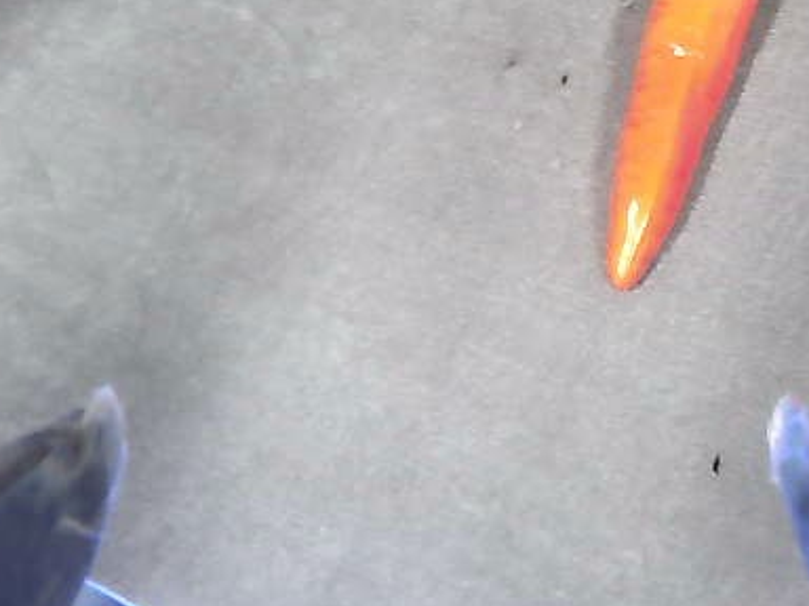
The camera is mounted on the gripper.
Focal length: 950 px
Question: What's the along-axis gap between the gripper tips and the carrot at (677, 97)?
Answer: Around 23.1 centimetres to go.

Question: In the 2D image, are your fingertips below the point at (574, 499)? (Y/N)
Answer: N.

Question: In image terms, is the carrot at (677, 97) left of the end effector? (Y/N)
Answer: N.

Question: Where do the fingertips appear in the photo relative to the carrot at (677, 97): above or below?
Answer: In the photo, the fingertips are below the carrot at (677, 97).

